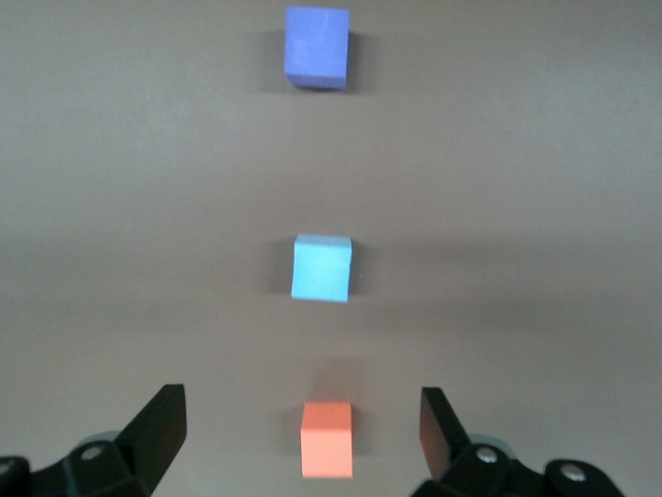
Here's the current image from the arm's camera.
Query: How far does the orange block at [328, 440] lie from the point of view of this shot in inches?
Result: 18.7
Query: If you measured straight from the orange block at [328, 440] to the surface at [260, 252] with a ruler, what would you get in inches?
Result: 9.4
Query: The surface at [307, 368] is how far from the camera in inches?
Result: 20.3
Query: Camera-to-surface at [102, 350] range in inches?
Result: 20.2
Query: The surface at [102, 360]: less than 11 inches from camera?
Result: no
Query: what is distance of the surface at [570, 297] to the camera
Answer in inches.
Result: 19.4
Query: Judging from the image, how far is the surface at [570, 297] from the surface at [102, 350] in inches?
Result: 23.5
